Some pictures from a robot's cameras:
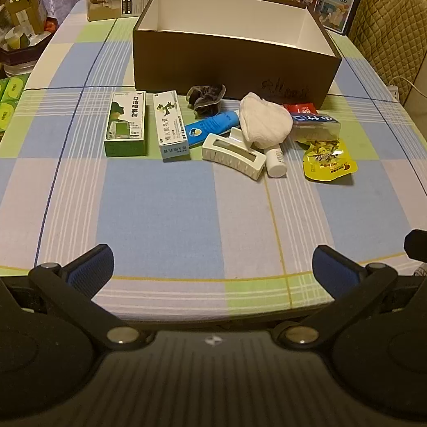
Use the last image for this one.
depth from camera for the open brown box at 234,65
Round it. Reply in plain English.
The depth is 0.47 m.
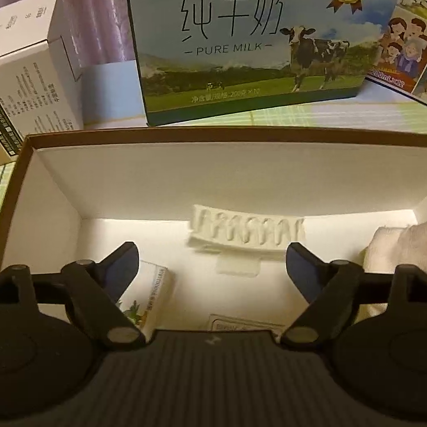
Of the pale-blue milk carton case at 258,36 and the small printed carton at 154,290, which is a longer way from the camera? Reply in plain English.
That would be the pale-blue milk carton case.
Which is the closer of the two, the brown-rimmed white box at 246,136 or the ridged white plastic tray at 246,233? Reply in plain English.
Pretty sure it's the brown-rimmed white box.
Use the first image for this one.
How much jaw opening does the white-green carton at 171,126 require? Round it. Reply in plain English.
It's about 0.04 m across.
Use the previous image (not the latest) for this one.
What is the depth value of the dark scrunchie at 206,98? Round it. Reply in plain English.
Approximately 0.46 m.
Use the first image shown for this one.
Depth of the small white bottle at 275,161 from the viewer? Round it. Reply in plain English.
About 0.41 m from the camera.
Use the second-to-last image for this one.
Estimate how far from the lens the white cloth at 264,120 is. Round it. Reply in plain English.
I'd say 0.42 m.
